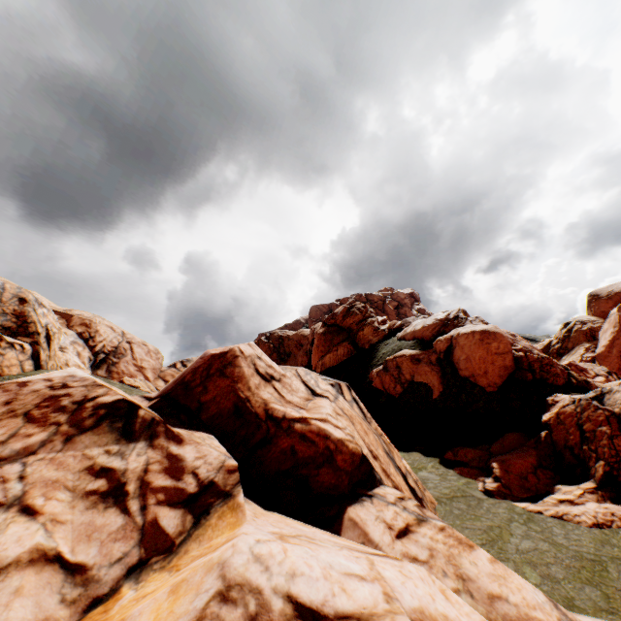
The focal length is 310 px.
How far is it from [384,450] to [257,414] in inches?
285

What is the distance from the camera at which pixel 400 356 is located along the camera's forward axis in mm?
31359

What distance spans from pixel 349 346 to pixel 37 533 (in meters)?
42.0

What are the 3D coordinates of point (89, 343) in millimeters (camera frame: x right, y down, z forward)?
(-45411, 6687, 63875)

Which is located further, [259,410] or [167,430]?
[259,410]

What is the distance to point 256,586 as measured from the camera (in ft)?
11.9

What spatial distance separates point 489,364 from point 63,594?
26674 mm

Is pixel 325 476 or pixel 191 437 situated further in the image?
pixel 325 476

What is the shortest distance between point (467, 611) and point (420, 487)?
12939 mm

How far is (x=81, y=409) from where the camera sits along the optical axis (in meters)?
7.18

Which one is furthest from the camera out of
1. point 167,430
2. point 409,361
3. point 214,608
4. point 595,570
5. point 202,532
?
point 409,361

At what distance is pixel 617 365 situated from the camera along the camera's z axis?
40.0m

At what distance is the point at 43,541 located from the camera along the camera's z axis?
4770 mm

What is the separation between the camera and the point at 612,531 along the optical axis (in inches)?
511

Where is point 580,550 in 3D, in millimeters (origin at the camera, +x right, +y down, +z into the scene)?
(10274, 9130, 11805)

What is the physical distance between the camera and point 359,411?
15.1 metres

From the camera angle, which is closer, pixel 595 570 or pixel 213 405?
pixel 213 405

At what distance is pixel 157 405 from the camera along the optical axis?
945 centimetres

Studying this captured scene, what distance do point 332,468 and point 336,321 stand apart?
130 feet

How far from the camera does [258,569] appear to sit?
152 inches

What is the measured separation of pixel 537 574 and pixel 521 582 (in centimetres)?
550

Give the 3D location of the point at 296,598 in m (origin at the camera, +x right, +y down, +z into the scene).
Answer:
(-0.16, 3.33, 3.60)

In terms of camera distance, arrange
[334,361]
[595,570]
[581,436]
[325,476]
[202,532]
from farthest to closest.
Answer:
[334,361], [581,436], [595,570], [325,476], [202,532]
